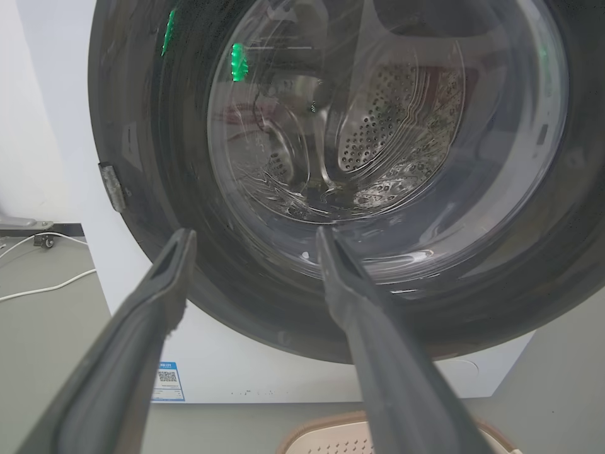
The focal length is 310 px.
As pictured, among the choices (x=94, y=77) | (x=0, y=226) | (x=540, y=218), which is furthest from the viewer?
(x=0, y=226)

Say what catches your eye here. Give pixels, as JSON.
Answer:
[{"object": "door", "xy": [586, 251]}]

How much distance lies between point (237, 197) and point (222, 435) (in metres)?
0.414

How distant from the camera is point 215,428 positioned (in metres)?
0.510

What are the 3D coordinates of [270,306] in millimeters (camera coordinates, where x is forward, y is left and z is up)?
(370, 39, -94)

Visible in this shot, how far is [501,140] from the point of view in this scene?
34.4cm

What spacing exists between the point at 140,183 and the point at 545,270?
0.424 metres

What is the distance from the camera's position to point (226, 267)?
1.122 ft

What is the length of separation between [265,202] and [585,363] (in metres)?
0.766

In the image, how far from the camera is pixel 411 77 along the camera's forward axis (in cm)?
32.9

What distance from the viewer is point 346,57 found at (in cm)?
30.4

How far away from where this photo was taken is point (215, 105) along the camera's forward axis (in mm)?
285

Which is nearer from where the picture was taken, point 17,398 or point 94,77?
point 94,77

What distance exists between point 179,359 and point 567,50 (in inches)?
22.03

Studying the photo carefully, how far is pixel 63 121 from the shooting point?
262 millimetres

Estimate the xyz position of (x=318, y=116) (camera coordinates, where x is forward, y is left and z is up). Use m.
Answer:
(0.338, -0.017, 0.120)

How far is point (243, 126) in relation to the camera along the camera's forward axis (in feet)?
1.031

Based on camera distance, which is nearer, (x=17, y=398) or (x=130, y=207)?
(x=130, y=207)
